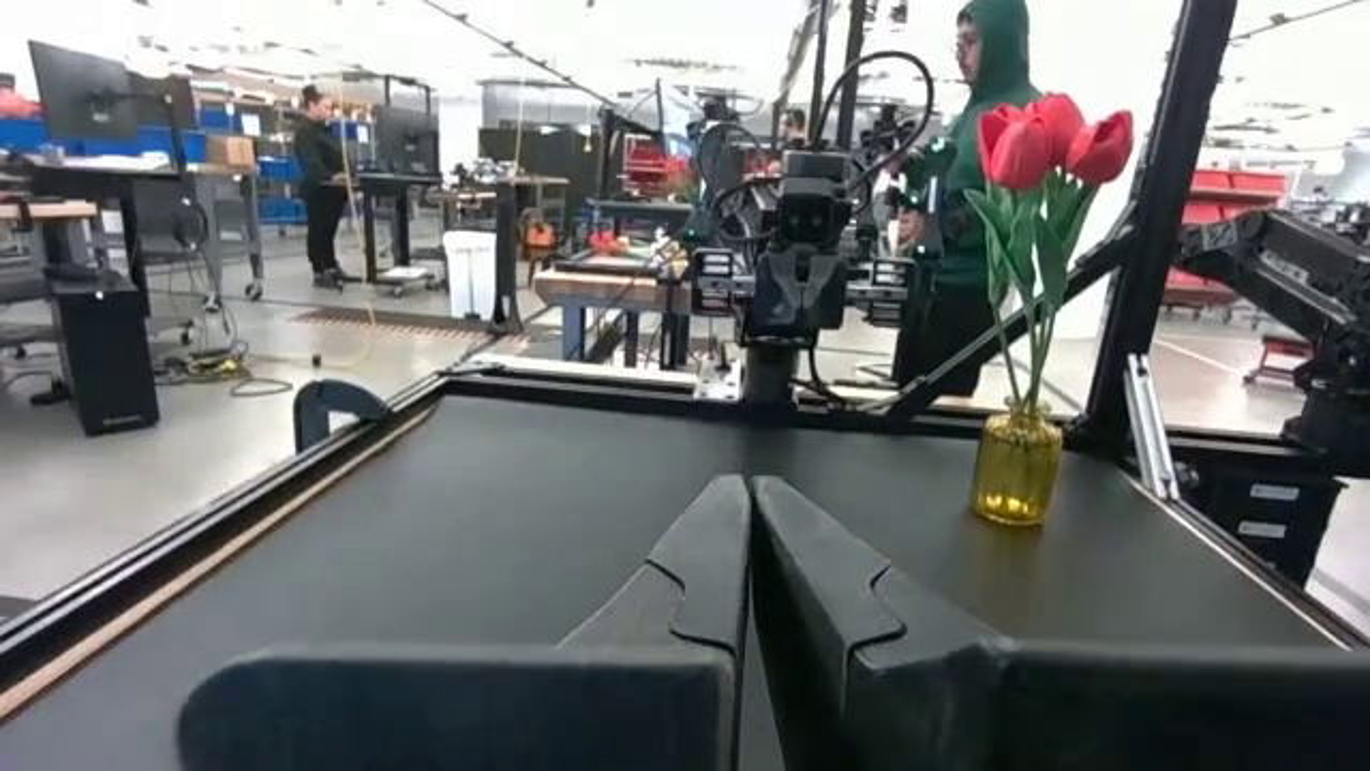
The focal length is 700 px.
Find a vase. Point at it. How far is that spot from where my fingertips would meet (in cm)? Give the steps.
Where the fingertips would meet: at (753, 513), depth ~ 11.0 cm
Vase: at (1020, 437), depth ~ 54.7 cm
Ahead = object depth - fingertip depth = 54.7 - 11.0 = 43.7 cm
Right of the fingertips ~ 25.1 cm
Down from the fingertips ~ 1.7 cm
Distance = sqrt(ahead**2 + right**2 + down**2) = sqrt(43.7**2 + 25.1**2 + 1.7**2) = 50.4 cm
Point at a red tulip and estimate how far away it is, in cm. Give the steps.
Pixel: (1101, 148)
Opposite edges: (1076, 137), (1128, 154)
Span in pixels = sqrt((1128 - 1076)**2 + (154 - 137)**2) = 55 px
Actual span ~ 3.0 cm
Distance from the camera = focal length * actual span / span in pixels = 700 * 3.0 / 55 = 38.2 cm
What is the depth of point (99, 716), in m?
0.320
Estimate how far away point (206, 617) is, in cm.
39.2
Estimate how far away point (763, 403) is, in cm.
76.8
